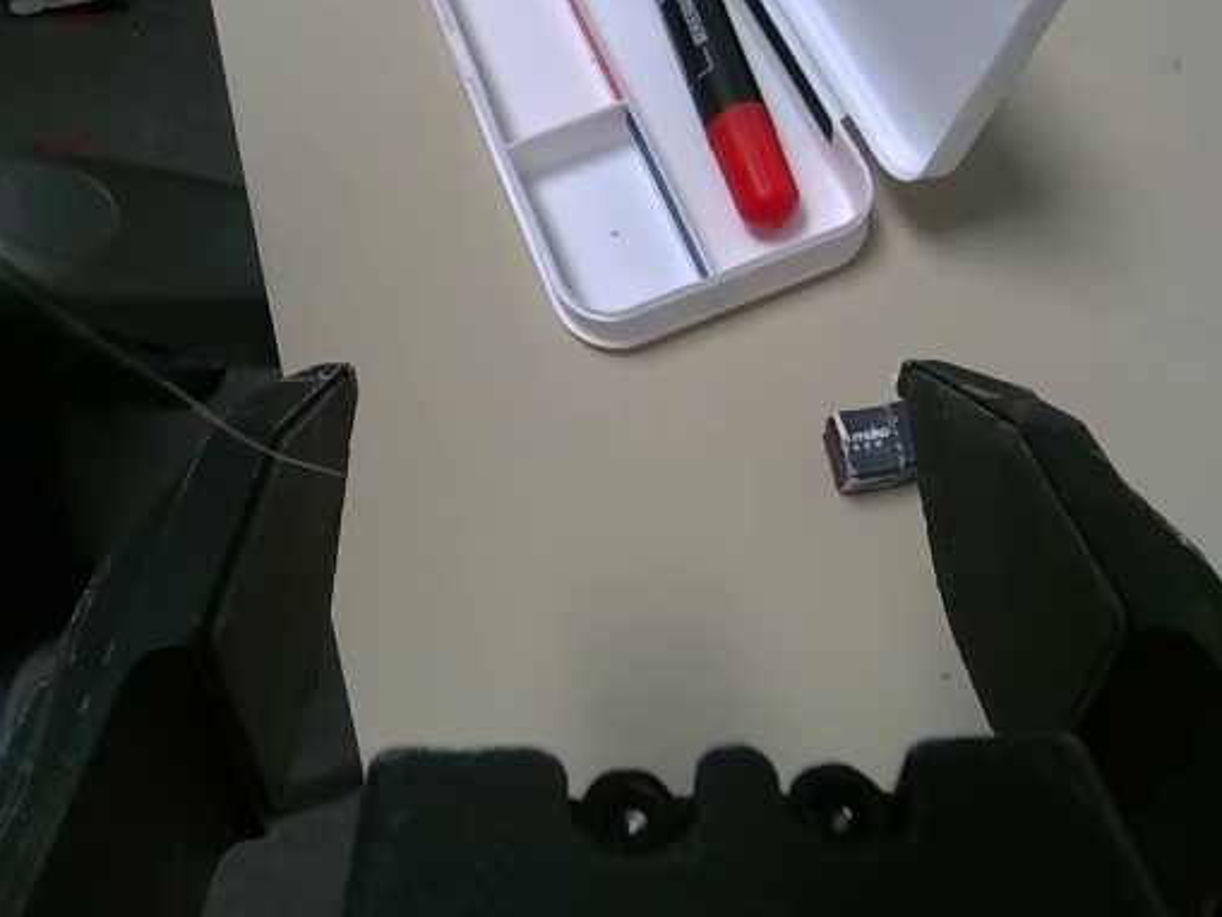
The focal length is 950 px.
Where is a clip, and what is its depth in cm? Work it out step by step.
Pixel: (875, 445)
Opposite edges: (862, 409), (878, 489)
Span in the image = √((878 - 862)² + (489 - 409)²) = 82 px
Real span ≈ 1.9 cm
Distance = focal length × real span / span in the image = 950 × 1.9 / 82 = 22.0 cm
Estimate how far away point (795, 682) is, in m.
0.20
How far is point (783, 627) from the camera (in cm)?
21.0
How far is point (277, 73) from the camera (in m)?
0.29
